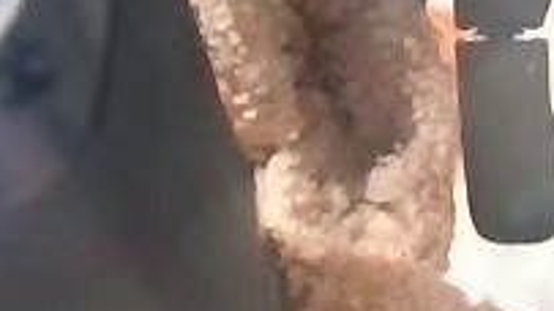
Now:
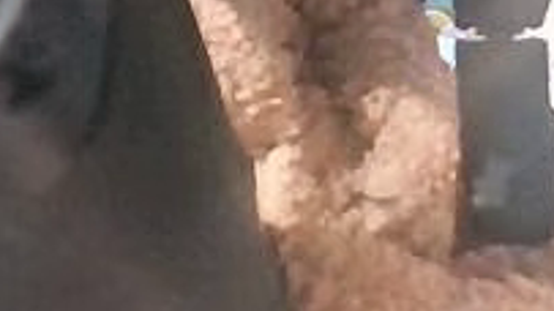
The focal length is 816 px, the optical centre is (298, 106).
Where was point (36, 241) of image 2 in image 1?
on the gripper
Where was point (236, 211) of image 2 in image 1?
on the gripper
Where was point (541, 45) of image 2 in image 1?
on the gripper
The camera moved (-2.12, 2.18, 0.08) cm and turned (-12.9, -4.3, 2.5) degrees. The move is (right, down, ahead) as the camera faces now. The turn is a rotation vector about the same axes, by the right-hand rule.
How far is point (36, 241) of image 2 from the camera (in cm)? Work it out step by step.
Same point in image 1: it moves with the camera, so can't triangulate
Depth ≈ 6.2 cm
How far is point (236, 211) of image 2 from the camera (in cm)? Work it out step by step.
Same point in image 1: it moves with the camera, so can't triangulate
Depth ≈ 7.8 cm
